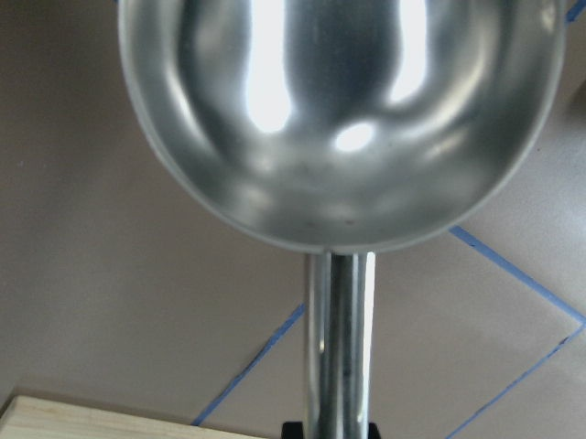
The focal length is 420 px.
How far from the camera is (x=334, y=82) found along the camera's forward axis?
133 mm

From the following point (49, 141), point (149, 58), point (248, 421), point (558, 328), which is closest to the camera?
point (149, 58)

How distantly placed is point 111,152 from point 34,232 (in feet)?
0.270

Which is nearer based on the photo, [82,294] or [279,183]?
[279,183]

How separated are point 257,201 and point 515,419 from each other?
74.4 cm

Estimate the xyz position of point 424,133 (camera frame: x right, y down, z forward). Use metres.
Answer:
(0.041, -0.027, 0.133)

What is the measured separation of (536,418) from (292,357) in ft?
1.683

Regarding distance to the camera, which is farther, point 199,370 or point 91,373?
point 199,370

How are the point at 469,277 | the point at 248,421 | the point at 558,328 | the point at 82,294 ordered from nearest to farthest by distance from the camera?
the point at 82,294 → the point at 469,277 → the point at 248,421 → the point at 558,328

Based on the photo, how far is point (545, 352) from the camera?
0.585m

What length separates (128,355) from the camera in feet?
1.251

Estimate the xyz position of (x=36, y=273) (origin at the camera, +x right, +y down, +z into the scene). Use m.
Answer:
(-0.191, 0.041, 0.312)

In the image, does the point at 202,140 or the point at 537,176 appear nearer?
the point at 202,140

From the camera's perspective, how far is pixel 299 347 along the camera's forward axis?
439mm

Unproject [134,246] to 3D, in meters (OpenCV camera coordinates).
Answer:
(-0.122, 0.022, 0.322)

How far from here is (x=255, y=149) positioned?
0.427 feet

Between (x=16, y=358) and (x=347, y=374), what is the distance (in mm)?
352

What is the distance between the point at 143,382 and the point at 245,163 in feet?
1.157

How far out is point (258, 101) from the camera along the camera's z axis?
13.3cm

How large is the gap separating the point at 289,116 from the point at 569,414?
2.805 ft

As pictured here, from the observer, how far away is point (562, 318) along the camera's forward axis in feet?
1.796

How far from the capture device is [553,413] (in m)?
0.710

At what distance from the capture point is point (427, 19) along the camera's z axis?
13.2 centimetres
